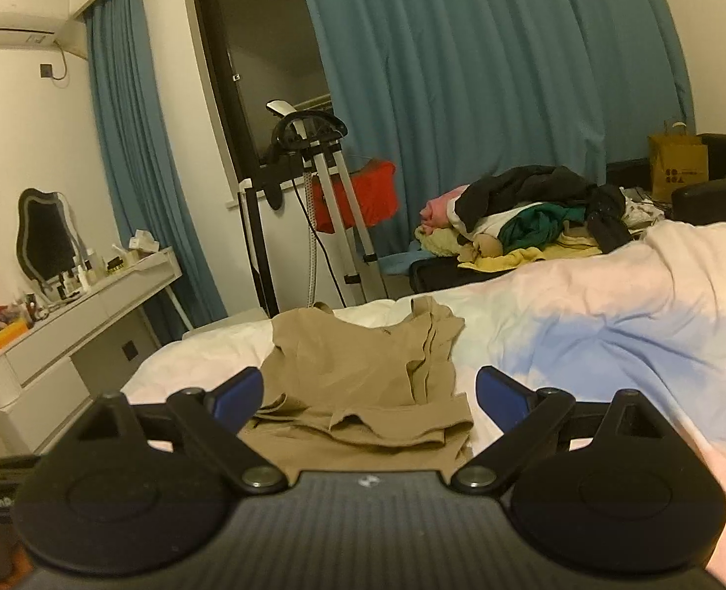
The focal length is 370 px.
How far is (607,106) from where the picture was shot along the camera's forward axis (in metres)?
1.160

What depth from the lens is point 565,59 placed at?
1102 millimetres

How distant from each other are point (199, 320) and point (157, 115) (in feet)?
3.835

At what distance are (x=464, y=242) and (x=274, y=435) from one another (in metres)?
1.029

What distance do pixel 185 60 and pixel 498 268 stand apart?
1.833 metres

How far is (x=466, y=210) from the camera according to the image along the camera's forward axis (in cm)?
112.6

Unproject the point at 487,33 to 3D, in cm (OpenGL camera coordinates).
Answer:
(50.8, 107.6, -115.9)

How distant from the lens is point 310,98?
64.47 inches

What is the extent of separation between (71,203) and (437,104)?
188.1 centimetres

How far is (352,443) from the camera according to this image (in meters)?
0.327

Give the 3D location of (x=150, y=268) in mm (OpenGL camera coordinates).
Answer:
(-1020, 119, -1538)

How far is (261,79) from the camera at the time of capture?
1.635 m

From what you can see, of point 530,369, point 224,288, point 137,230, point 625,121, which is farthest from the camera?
point 224,288

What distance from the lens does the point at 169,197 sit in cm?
169.0

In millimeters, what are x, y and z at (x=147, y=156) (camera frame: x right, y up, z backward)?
(-1172, 739, -1626)

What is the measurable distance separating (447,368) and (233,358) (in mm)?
346

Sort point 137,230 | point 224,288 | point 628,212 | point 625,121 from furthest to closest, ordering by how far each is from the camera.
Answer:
point 224,288, point 137,230, point 625,121, point 628,212

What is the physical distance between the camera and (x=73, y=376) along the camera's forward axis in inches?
38.51

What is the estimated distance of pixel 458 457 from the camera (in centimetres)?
28.9

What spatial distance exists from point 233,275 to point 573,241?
164.2 centimetres

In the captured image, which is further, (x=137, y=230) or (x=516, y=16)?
(x=137, y=230)

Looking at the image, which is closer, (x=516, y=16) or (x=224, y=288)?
(x=516, y=16)

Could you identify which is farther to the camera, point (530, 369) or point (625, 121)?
point (625, 121)
